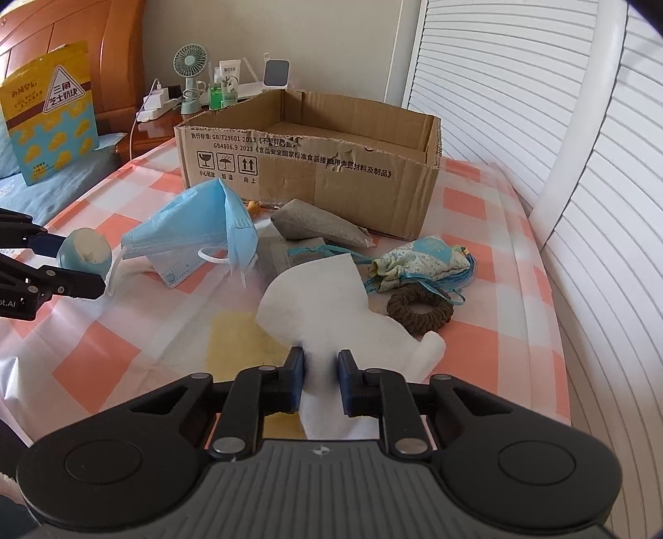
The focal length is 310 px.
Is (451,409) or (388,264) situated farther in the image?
(388,264)

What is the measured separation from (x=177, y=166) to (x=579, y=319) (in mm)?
530

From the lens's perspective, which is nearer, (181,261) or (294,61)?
(181,261)

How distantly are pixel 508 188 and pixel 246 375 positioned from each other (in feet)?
1.555

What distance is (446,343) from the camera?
0.632 ft

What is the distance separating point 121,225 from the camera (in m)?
0.260

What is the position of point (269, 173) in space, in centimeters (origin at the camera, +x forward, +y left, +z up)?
(25.8, 4.8, 9.7)

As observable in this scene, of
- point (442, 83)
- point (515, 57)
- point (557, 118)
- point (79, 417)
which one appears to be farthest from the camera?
point (442, 83)

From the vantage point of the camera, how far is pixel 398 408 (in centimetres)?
7.8

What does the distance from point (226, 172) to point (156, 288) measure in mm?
130

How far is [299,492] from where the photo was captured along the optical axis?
4.7cm

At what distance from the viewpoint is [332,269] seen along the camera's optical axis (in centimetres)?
17.4

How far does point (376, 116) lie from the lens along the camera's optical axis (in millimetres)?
405

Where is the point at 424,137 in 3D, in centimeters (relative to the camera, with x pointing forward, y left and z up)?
(40.4, -14.7, 21.6)

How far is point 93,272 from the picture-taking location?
0.171 meters

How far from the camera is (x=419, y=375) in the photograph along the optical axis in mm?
154

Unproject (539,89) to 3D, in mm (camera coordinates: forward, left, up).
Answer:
(321, -335, 303)

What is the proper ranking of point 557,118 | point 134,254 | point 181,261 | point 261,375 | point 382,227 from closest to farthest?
point 261,375, point 134,254, point 181,261, point 382,227, point 557,118

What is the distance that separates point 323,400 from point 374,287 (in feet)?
0.346

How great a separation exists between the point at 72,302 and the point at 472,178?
19.24 inches

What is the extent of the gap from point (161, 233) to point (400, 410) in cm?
19.9

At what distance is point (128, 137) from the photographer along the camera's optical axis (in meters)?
0.581
